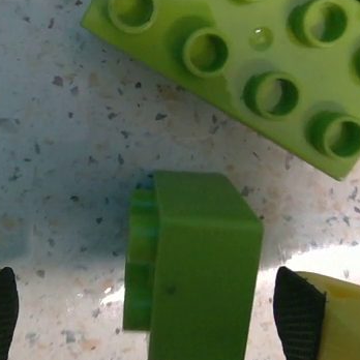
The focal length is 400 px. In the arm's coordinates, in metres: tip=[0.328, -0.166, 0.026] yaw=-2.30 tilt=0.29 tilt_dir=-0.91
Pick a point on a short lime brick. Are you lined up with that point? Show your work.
Short lime brick: pixel (193, 283)
Going straight down, the gripper lands at: (146, 291)
Gap right in the image ≈ 0.008 m
Gap up in the image ≈ 0.011 m
Image right, in the arm's axes = (cos(yaw), sin(yaw)) = (cos(-2.30), sin(-2.30)) = (-0.666, -0.746)
Image up, in the arm's axes = (-sin(yaw), cos(yaw)) = (0.746, -0.666)
Move = gap right × image right + gap up × image up = 0.008 × (-0.666, -0.746) + 0.011 × (0.746, -0.666) = (0.003, -0.013) m
Goal = tip + move = (0.328, -0.166) + (0.003, -0.013) = (0.331, -0.179) m
Distance to move = √(0.003² + (-0.013)²) = 0.013 m
Lined up (within 0.02 m)? 0.013 < 0.02, so yes
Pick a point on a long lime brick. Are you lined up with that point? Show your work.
Long lime brick: pixel (260, 41)
Going straight down, the gripper lands at: (146, 291)
Gap right in the image ≈ 0.022 m
Gap up in the image ≈ 0.055 m
Image right, in the arm's axes = (cos(yaw), sin(yaw)) = (cos(-2.30), sin(-2.30)) = (-0.666, -0.746)
Image up, in the arm's axes = (-sin(yaw), cos(yaw)) = (0.746, -0.666)
Move = gap right × image right + gap up × image up = 0.022 × (-0.666, -0.746) + 0.055 × (0.746, -0.666) = (0.026, -0.053) m
Goal = tip + move = (0.328, -0.166) + (0.026, -0.053) = (0.354, -0.219) m
Distance to move = √(0.026² + (-0.053)²) = 0.059 m
Lined up (within 0.02 m)? 0.059 ≥ 0.02, so no
